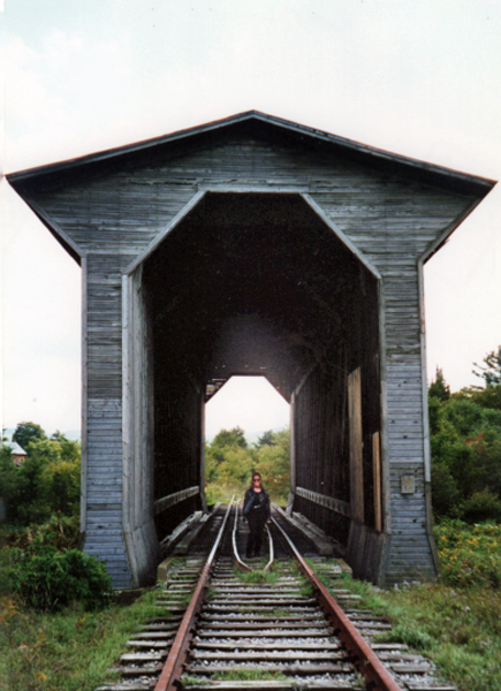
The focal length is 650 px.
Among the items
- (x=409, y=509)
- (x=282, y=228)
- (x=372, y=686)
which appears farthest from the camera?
(x=282, y=228)

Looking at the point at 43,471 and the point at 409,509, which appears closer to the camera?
the point at 409,509

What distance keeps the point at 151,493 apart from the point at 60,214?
16.3ft

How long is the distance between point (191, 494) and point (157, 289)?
438 inches

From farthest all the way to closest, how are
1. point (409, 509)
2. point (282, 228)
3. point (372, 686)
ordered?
point (282, 228), point (409, 509), point (372, 686)

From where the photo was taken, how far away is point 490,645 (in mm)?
5617

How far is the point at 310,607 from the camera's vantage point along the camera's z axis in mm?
7395

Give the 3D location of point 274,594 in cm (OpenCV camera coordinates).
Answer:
(30, 310, 802)

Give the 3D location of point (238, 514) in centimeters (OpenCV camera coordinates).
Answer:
(-41, 605, 2314)

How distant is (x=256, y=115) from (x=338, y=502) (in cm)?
801

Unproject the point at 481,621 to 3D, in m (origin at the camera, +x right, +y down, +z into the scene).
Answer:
(2.28, 2.72, 6.37)

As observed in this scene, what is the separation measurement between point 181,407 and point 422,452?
10073 millimetres

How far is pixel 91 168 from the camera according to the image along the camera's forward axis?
978 cm

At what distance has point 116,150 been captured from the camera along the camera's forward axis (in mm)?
9547

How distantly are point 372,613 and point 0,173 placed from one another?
5.82 meters

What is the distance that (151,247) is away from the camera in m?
9.64

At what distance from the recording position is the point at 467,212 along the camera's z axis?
32.4ft

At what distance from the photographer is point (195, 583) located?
8.87 metres

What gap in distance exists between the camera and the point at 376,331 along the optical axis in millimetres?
9953

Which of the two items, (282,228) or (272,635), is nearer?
(272,635)

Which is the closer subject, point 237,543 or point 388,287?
point 388,287

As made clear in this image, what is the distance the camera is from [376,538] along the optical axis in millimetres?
9648

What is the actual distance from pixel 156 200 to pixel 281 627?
6.30m
